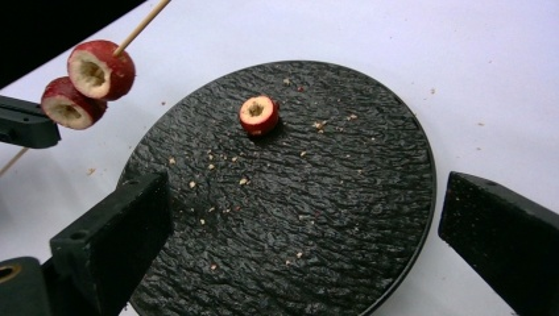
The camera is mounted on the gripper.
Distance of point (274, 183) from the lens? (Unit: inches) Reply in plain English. From the lens, point (274, 183) is about 8 in away.
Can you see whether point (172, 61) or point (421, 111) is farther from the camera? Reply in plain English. For point (172, 61) versus point (421, 111), the deeper object is point (172, 61).
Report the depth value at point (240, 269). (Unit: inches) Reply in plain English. Point (240, 269) sits 6 in from the camera.
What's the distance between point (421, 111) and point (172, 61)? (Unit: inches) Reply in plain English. The actual distance between point (421, 111) and point (172, 61) is close to 11 in.
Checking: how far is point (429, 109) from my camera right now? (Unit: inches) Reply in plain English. In camera coordinates, point (429, 109) has a depth of 8 in.
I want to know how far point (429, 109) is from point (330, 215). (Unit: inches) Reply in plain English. The 3D distance between point (429, 109) and point (330, 215) comes to 4 in.
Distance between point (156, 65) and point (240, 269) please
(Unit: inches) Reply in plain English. The distance separating point (156, 65) and point (240, 269) is roughly 11 in.
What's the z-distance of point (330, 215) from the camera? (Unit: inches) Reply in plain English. Point (330, 215) appears at a camera distance of 7 in.
